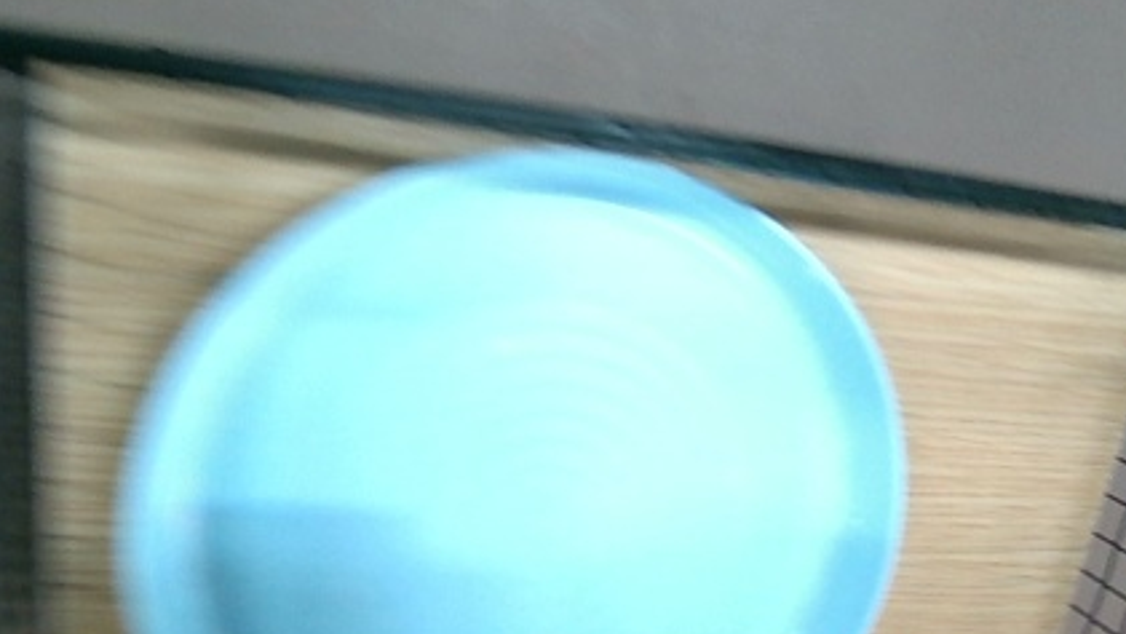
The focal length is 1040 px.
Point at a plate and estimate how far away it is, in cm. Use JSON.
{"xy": [541, 402], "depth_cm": 25.7}
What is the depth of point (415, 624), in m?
0.268
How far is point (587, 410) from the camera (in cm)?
26.1
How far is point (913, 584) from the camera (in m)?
0.312
